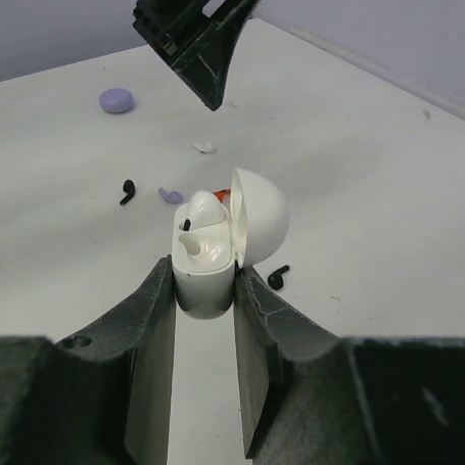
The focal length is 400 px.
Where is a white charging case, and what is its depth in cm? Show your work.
Location: (224, 240)
Edges: (176, 291), (267, 181)
Span in pixels = √((267 - 176)² + (291 - 181)²) = 143 px
Actual span ≈ 4.6 cm
Distance from the camera = focal length · actual span / span in pixels = 400 · 4.6 / 143 = 12.9 cm
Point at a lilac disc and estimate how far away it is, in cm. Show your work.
Location: (117, 101)
Edges: (99, 100), (133, 100)
Span in pixels = 133 - 99 = 34 px
Actual span ≈ 4.8 cm
Distance from the camera = focal length · actual span / span in pixels = 400 · 4.8 / 34 = 56.5 cm
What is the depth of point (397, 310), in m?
0.360
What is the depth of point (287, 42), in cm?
77.0
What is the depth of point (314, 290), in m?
0.373
